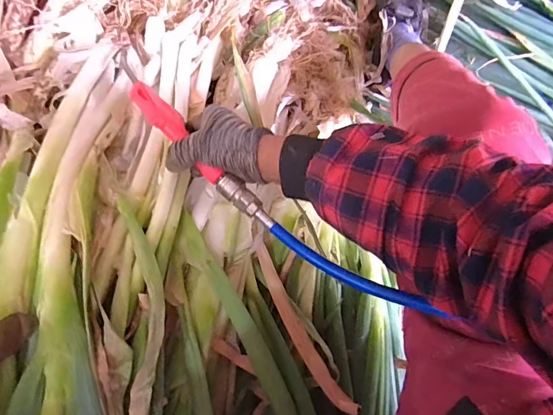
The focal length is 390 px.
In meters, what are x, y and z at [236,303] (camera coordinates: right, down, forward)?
(-0.046, 0.113, 0.471)

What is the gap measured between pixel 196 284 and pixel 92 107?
0.237m

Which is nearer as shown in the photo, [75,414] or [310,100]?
[75,414]

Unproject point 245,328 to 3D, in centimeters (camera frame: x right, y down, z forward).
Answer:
(-3.5, 14.1, 46.8)

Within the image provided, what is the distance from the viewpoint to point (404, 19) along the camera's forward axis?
677 mm

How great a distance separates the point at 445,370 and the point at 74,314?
0.349 m

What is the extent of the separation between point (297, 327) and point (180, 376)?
0.511ft

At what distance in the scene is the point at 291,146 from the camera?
359mm

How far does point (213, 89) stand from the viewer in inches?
22.54

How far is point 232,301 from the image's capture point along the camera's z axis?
1.547 ft

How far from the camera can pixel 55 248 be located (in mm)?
378

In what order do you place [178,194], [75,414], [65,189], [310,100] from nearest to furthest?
[75,414] < [65,189] < [178,194] < [310,100]

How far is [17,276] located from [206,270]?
18.1 cm

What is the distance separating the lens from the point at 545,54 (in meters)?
0.650

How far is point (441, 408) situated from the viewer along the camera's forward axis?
1.238 ft

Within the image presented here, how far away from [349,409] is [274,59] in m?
0.446

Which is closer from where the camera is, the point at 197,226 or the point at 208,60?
the point at 197,226

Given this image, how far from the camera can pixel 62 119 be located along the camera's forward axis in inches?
17.43

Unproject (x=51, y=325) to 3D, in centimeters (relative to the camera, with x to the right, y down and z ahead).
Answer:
(-19.5, 10.2, 35.9)

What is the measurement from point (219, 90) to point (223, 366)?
1.214ft

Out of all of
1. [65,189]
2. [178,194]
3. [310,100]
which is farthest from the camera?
[310,100]

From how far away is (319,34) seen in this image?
689mm
